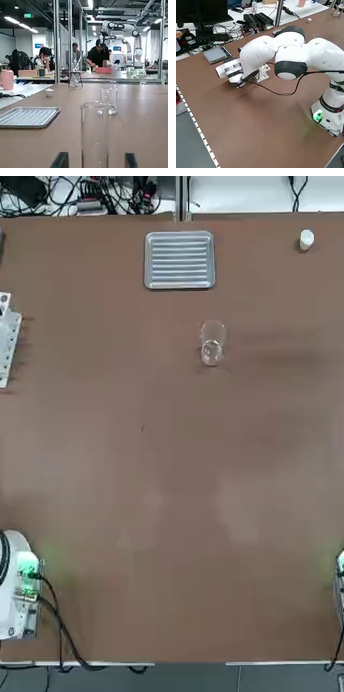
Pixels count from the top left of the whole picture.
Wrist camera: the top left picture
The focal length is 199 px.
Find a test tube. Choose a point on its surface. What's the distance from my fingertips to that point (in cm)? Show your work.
Where the fingertips would meet: at (97, 161), depth: about 15.6 cm
Test tube: at (95, 125), depth: about 13.2 cm
Forward = object depth - fingertip depth = 13.2 - 15.6 = -2.4 cm
Right of the fingertips: about 0.0 cm
Down from the fingertips: about -3.2 cm
Distance = sqrt(forward^2 + right^2 + down^2) = sqrt((-2.4)^2 + 0.0^2 + (-3.2)^2) = 4.0 cm
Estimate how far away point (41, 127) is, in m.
0.623
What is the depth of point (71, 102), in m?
1.032
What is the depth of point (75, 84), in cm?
173.3
